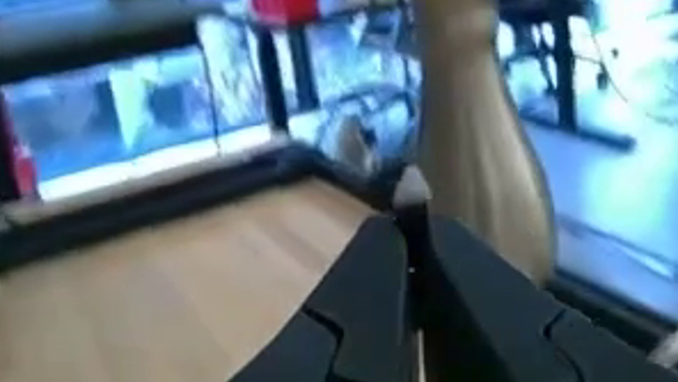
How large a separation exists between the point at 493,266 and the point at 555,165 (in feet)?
10.296

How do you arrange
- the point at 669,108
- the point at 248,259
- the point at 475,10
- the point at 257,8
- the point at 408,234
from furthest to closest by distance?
the point at 669,108 > the point at 257,8 > the point at 248,259 > the point at 475,10 > the point at 408,234

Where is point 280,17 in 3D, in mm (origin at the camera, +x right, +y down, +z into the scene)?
(-190, -570, 2392)

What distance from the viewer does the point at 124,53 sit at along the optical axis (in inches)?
41.63

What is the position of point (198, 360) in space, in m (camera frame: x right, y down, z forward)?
(-0.087, 0.105, 0.476)

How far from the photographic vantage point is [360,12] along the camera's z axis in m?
2.450

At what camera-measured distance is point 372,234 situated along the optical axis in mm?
98

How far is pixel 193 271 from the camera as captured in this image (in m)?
0.598

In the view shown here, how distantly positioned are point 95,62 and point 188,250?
508 millimetres

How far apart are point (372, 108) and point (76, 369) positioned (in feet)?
6.615

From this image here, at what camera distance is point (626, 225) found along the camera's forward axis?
8.300 feet

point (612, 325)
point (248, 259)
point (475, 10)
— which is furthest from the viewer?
point (248, 259)

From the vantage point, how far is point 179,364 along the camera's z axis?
47.3 cm

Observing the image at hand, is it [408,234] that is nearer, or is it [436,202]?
[408,234]

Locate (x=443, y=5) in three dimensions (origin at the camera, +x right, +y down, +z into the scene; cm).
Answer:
(3.5, -6.2, 24.5)

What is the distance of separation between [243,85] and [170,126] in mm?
444

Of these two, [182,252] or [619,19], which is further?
[619,19]

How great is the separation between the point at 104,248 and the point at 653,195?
243.5cm

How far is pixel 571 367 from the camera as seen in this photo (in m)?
0.065

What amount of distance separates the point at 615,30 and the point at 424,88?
4639mm

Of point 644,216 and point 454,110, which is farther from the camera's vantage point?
point 644,216

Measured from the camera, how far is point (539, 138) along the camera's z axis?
3425 millimetres

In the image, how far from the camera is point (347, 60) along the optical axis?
127.85 inches
